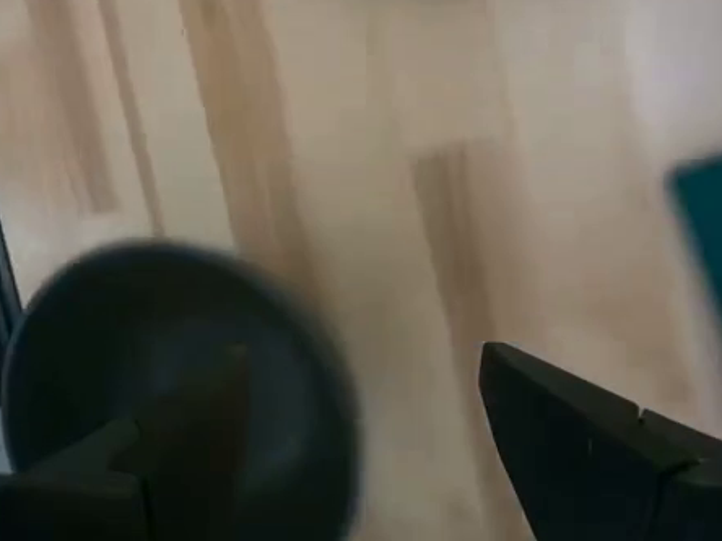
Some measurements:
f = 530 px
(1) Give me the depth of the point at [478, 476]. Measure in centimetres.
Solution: 24 cm.
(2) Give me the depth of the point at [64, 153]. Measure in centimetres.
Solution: 26 cm.
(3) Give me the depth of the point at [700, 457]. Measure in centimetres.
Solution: 6 cm.
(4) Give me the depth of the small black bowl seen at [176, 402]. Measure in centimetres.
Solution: 8 cm.
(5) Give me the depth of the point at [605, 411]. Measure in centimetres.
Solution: 8 cm.
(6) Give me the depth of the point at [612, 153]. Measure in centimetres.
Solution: 21 cm.
